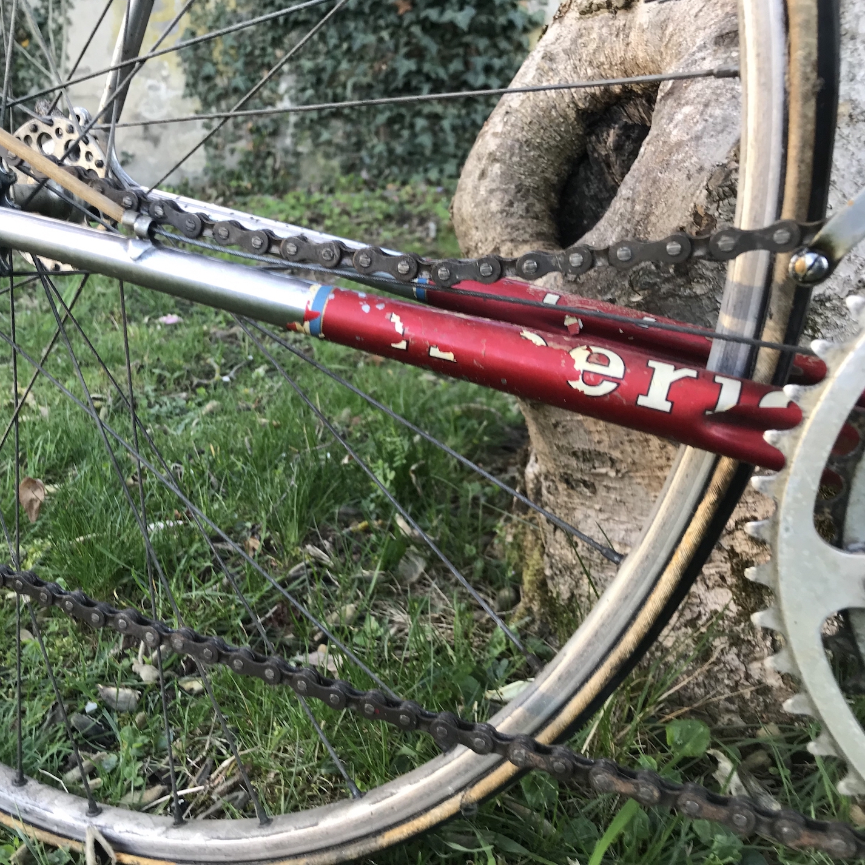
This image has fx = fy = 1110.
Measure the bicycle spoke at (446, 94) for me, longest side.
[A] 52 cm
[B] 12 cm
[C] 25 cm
C
